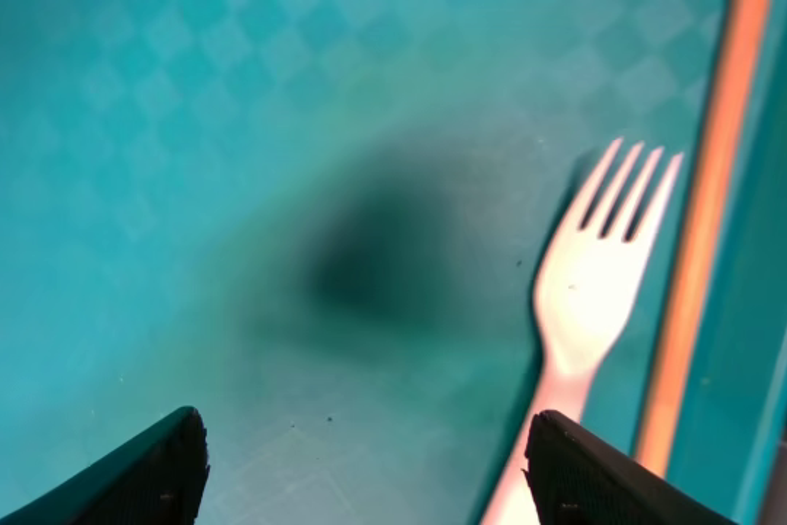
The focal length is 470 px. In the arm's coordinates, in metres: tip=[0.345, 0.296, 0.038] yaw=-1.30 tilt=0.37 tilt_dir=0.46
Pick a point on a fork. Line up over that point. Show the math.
Fork: pixel (589, 277)
Where the gripper would land: (376, 375)
Offset right in the picture ≈ 0.057 m
Offset up in the picture ≈ 0.029 m
Picture right, in the arm's axes = (cos(yaw), sin(yaw)) = (cos(-1.30), sin(-1.30)) = (0.267, -0.964)
Picture up, in the arm's axes = (-sin(yaw), cos(yaw)) = (0.964, 0.267)
Move = offset right · picture right + offset up · picture up = 0.057 · (0.267, -0.964) + 0.029 · (0.964, 0.267) = (0.043, -0.047) m
New position = tip + move = (0.345, 0.296) + (0.043, -0.047) = (0.388, 0.249) m
Length of the move = √(0.043² + (-0.047)²) = 0.064 m
Lined up before moving (within 0.02 m)? 0.064 ≥ 0.02, so no
